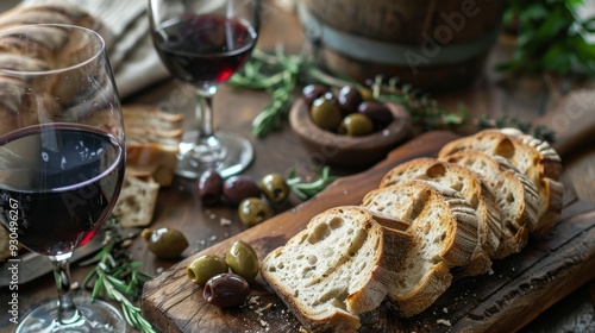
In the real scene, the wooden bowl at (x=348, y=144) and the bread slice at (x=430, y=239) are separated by 194 mm, point to point.
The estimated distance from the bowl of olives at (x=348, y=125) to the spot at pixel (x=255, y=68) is 184 mm.
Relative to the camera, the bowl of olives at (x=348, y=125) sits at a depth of 1014 mm.
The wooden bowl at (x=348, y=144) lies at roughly 999 mm from the camera.
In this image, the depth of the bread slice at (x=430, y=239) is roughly 826 mm.
